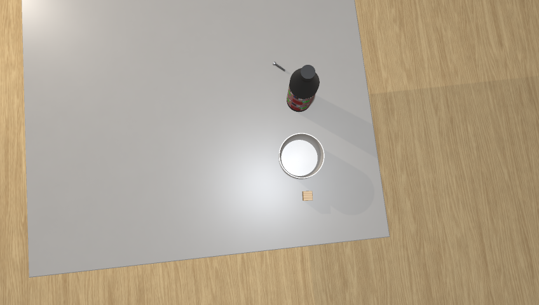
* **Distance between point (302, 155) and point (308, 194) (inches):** 4.1
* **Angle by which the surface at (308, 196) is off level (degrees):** 1
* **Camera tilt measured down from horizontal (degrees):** 84
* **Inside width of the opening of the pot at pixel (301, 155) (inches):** 4.2
